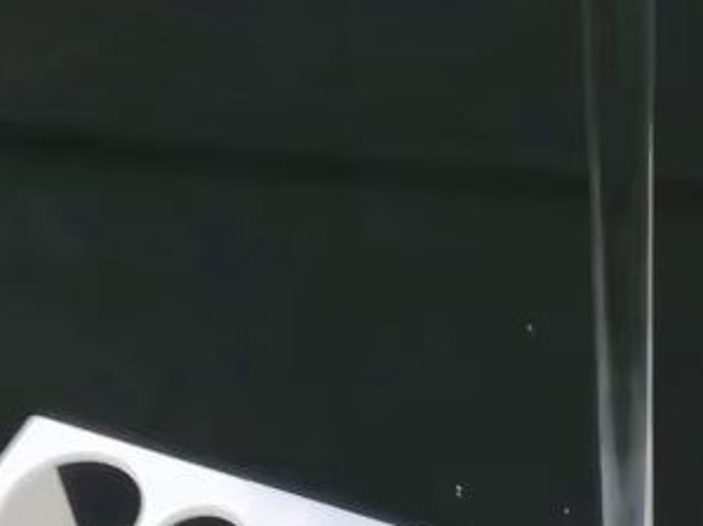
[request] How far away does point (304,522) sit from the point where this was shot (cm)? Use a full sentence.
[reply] Point (304,522) sits 30.7 cm from the camera.
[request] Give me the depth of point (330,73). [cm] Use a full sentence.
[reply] In camera coordinates, point (330,73) has a depth of 56.6 cm.
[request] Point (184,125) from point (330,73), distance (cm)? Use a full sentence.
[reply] As the crow flies, point (184,125) to point (330,73) is 6.2 cm.
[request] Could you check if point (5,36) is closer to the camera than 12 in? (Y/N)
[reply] N
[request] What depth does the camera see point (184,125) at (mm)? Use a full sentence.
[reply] Seen from the camera, point (184,125) lies at a depth of 549 mm.
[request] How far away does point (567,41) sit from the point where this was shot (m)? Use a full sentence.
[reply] Measured from the camera, point (567,41) is 0.569 m away.
